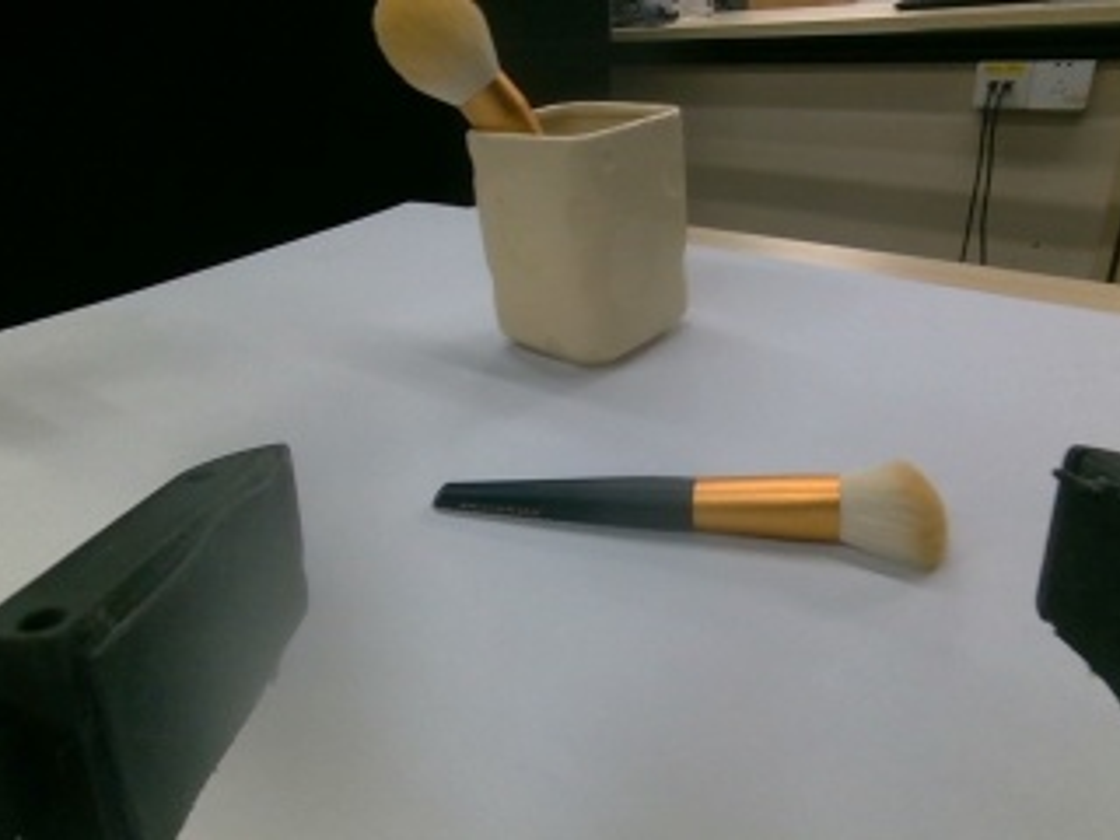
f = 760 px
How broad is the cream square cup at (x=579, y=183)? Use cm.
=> 9.5 cm
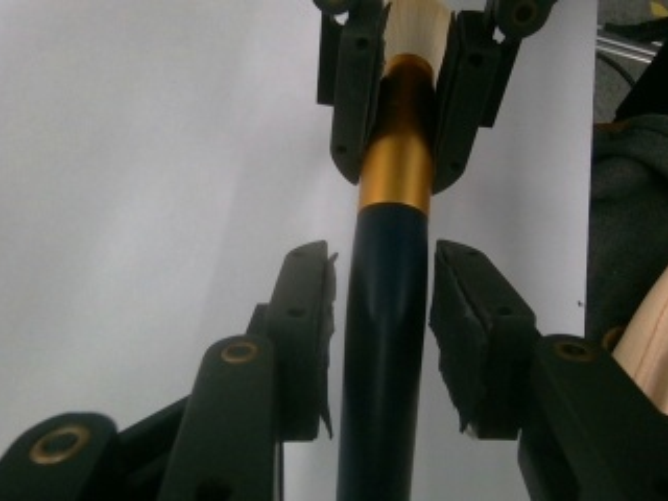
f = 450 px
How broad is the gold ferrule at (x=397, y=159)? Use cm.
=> 1.2 cm
